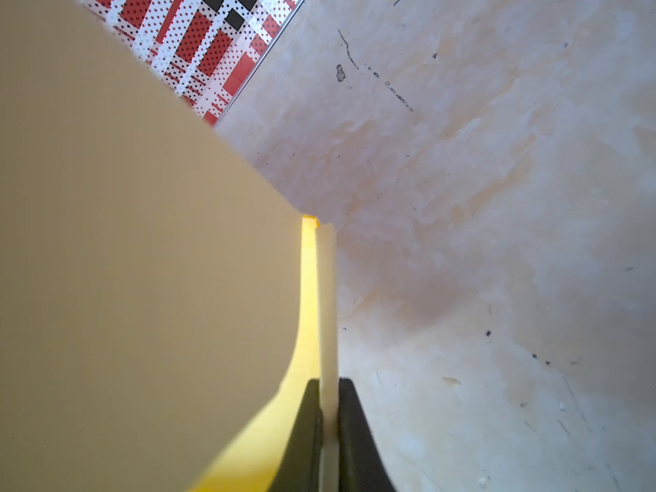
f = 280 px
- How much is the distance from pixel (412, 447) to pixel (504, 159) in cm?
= 16.9
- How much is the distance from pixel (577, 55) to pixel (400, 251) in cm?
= 13.9
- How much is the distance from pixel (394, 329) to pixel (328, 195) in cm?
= 12.2
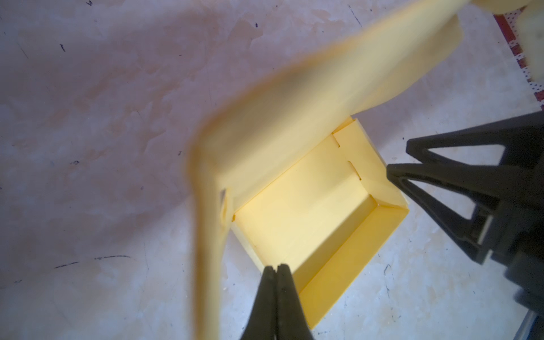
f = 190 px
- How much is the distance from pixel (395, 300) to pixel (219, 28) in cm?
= 35.1
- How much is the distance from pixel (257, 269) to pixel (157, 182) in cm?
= 11.9
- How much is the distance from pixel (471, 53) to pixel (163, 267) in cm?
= 55.3
